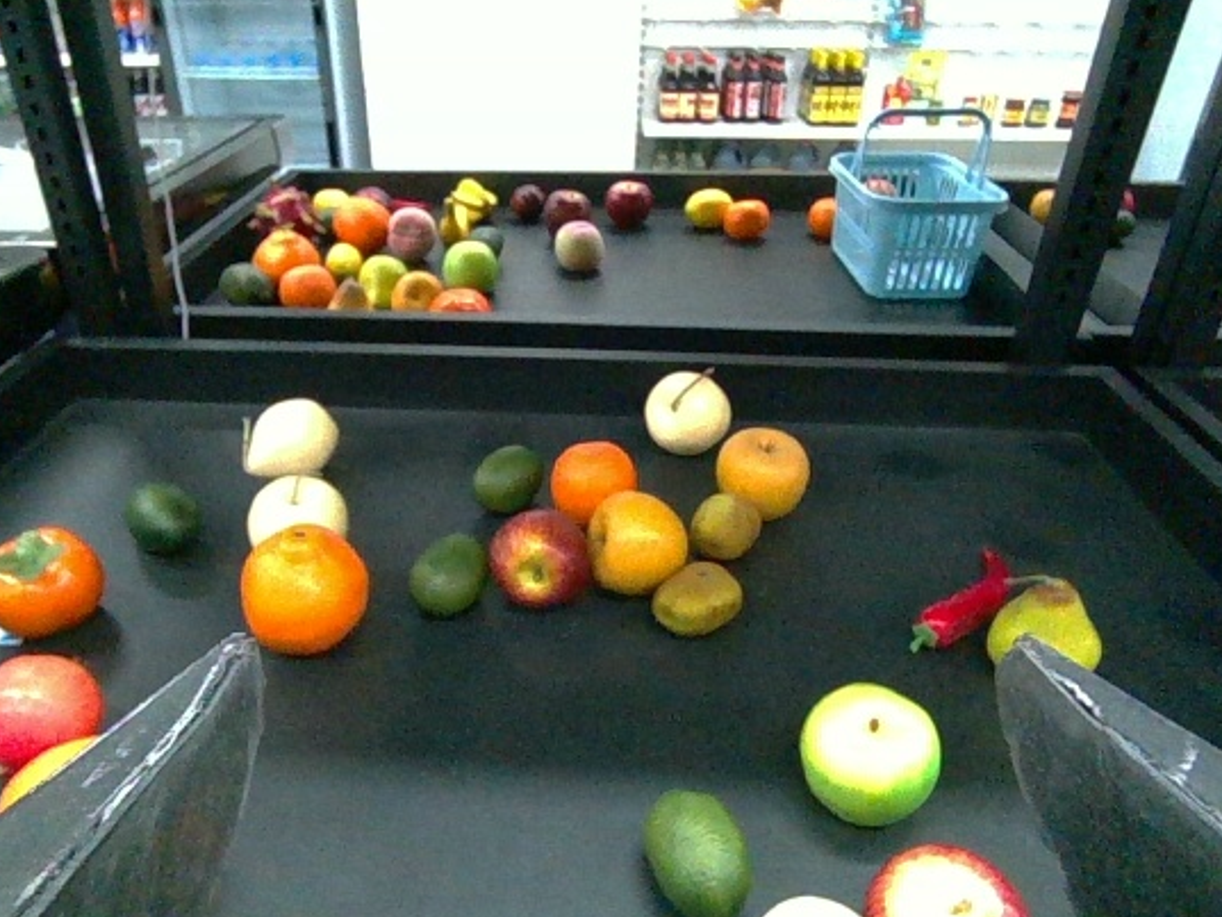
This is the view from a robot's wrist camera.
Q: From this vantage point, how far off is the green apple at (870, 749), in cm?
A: About 53.7 cm.
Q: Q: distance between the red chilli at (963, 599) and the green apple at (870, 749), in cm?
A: About 22.6 cm.
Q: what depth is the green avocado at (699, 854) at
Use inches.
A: About 19.6 in.
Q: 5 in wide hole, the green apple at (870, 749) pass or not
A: Yes.
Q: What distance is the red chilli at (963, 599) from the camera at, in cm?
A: About 70.7 cm.
